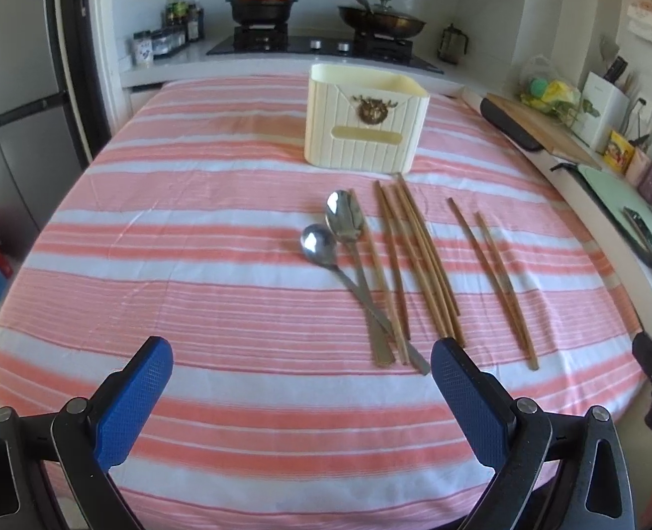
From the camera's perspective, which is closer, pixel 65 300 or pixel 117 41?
pixel 65 300

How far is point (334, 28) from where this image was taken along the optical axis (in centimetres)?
104.3

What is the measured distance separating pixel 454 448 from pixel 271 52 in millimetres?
960

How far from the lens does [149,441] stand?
166 millimetres

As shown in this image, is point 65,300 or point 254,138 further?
point 254,138

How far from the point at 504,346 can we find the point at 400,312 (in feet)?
0.38

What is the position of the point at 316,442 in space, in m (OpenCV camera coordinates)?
(-0.004, 0.124, 0.189)

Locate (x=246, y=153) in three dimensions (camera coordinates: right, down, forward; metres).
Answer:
(-0.116, -0.165, 0.422)

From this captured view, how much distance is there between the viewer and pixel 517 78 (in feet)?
2.58

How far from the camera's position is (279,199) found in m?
0.36

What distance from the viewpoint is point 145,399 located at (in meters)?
0.08

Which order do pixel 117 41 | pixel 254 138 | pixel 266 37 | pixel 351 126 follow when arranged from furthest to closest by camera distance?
pixel 266 37 > pixel 117 41 > pixel 254 138 > pixel 351 126

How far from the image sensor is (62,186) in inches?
30.34

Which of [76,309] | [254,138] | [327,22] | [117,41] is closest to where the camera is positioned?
[76,309]

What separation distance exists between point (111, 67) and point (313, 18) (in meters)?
0.87

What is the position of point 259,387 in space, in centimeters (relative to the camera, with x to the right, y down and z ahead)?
(-4.8, 9.2, 21.2)

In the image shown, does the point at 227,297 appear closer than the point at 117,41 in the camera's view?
Yes

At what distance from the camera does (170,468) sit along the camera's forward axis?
15.7cm

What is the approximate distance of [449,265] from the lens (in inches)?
12.65

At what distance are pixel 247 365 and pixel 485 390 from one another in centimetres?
18.5

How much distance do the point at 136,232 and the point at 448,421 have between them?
0.36 meters

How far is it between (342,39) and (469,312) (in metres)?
1.23

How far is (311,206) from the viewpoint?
358mm
